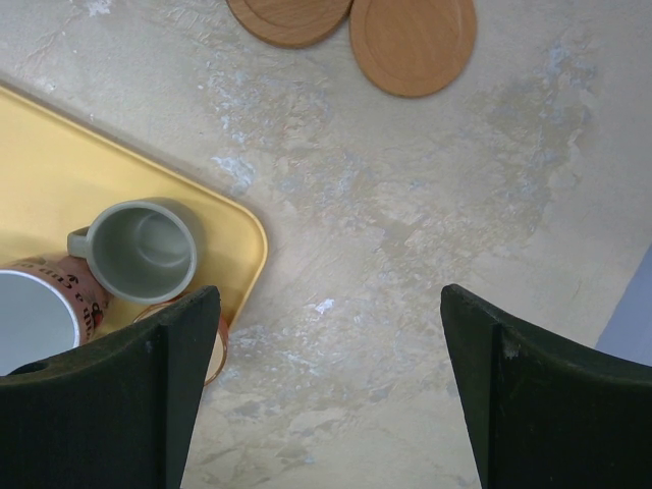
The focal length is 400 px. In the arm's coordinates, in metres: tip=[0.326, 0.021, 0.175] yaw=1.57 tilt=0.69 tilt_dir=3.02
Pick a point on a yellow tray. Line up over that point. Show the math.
Yellow tray: pixel (64, 172)
Going straight down, the gripper lands at: (310, 226)
Gap right in the picture ~ -0.174 m
Gap up in the picture ~ 0.043 m
Picture right, in the arm's axes = (cos(yaw), sin(yaw)) = (cos(1.57), sin(1.57)) = (0.001, 1.000)
Picture up, in the arm's axes = (-sin(yaw), cos(yaw)) = (-1.000, 0.001)
Move = gap right * picture right + gap up * picture up = -0.174 * (0.001, 1.000) + 0.043 * (-1.000, 0.001) = (-0.043, -0.174) m
Goal = tip + move = (0.326, 0.021) + (-0.043, -0.174) = (0.283, -0.153) m
Length of the move = sqrt((-0.043)**2 + (-0.174)**2) = 0.179 m
Lined up before the move (within 0.02 m)? 0.179 >= 0.02, so no
